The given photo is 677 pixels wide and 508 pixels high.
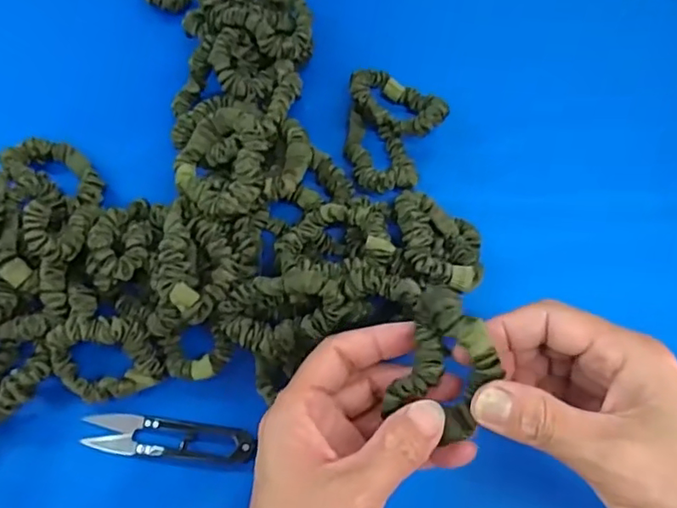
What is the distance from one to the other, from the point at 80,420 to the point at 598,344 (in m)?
0.30

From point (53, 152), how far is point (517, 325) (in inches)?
13.26

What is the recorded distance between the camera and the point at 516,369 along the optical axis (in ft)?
0.92

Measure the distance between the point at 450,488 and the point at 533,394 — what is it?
5.61 inches

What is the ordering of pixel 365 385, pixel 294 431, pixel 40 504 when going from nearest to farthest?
pixel 294 431 → pixel 365 385 → pixel 40 504

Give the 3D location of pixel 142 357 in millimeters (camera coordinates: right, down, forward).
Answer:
(-118, 62, 359)

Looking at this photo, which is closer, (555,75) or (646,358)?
(646,358)

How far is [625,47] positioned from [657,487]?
0.44m

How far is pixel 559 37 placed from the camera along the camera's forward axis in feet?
1.86

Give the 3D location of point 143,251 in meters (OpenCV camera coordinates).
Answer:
(-0.118, -0.001, 0.362)

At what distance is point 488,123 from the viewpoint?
0.58 metres

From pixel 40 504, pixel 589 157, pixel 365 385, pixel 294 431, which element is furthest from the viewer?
pixel 589 157

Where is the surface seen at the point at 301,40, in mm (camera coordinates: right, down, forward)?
(-25, -146, 401)

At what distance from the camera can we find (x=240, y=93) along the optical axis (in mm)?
391

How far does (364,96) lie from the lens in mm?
404

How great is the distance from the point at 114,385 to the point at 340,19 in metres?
0.47

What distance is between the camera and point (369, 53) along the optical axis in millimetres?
651

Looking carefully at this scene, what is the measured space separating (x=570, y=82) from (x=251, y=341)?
40.2cm

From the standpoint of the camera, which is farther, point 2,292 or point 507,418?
point 2,292

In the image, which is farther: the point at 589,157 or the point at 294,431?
the point at 589,157

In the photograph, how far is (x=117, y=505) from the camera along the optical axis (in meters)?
0.34

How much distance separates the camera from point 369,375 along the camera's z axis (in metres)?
0.30

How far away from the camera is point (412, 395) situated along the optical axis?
0.28 m
